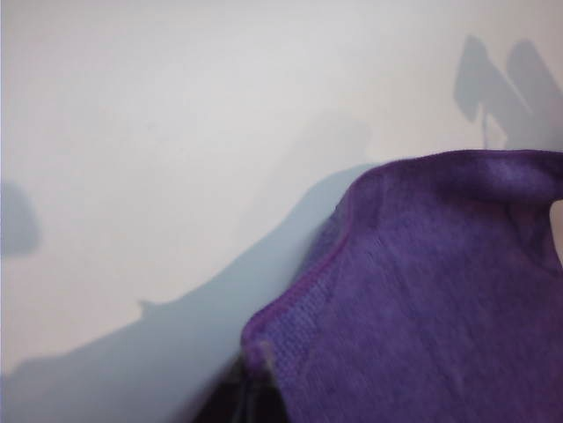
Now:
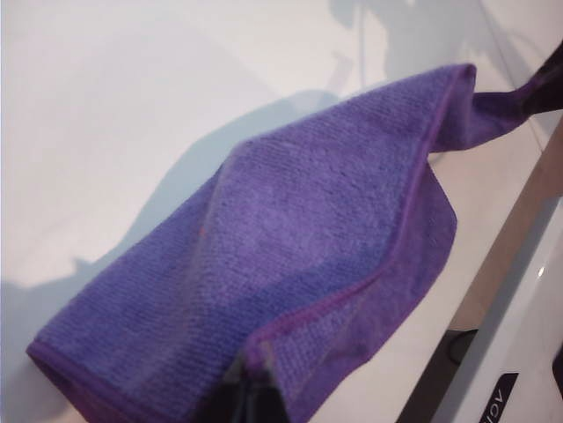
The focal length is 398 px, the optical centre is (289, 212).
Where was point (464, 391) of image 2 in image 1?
out of view
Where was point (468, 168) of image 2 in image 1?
out of view
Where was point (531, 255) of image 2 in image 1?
out of view
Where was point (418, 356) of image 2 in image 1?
out of view
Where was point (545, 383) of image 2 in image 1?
out of view
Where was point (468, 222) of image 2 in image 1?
out of view
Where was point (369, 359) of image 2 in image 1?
out of view
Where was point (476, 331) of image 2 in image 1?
out of view
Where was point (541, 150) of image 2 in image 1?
out of view
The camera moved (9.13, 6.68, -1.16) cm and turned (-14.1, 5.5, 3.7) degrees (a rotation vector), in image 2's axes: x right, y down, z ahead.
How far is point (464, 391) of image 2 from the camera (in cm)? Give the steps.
In image 1: out of view, so can't triangulate
Depth ~ 38.6 cm
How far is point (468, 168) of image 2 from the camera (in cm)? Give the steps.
In image 1: out of view, so can't triangulate
Depth ~ 39.0 cm
